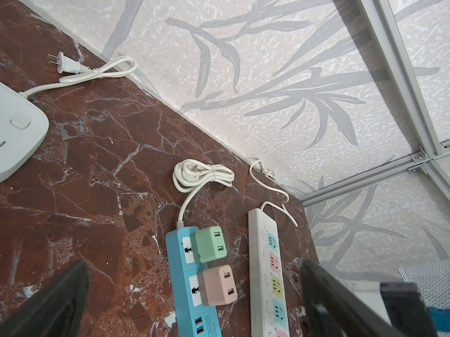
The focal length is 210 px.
If the items were numbered upward starting from the bottom of the picture, which of the long white power strip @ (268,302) or the green plug gets the larger number?
the green plug

Does a band rising from the image's bottom edge touch the green plug before it touches the long white power strip?
no

